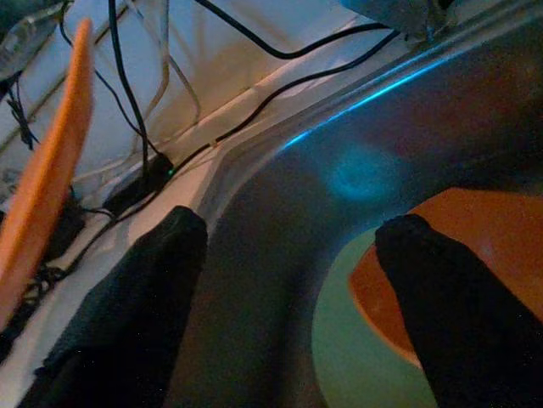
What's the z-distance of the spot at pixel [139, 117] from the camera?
Measured from the camera, the spot at pixel [139, 117] is 41.2 centimetres away.
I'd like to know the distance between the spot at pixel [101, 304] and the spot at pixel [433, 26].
Measured point to point, the spot at pixel [101, 304] and the spot at pixel [433, 26] are 32.0 centimetres apart.
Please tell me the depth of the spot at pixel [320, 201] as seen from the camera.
The camera is separated from the spot at pixel [320, 201] by 37.3 centimetres.
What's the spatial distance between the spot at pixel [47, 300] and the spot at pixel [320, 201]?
distance from the spot at pixel [47, 300] to the spot at pixel [320, 201] is roughly 42.1 centimetres
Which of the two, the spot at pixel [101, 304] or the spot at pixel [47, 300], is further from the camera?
Depth comparison of the spot at pixel [101, 304] and the spot at pixel [47, 300]: the farther is the spot at pixel [47, 300].
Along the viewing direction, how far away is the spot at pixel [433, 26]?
The spot at pixel [433, 26] is at a depth of 27.9 centimetres.
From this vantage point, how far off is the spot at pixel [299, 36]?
The range from the camera to the spot at pixel [299, 36] is 36.5 centimetres.
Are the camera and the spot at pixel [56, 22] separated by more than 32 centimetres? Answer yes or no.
Yes.
